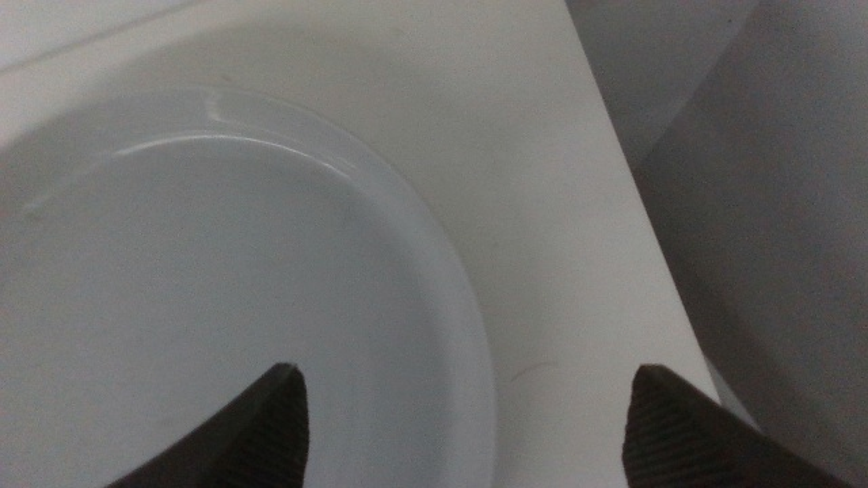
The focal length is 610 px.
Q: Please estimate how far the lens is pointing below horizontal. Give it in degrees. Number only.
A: 78
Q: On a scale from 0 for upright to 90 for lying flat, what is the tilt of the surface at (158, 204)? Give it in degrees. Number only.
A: 89
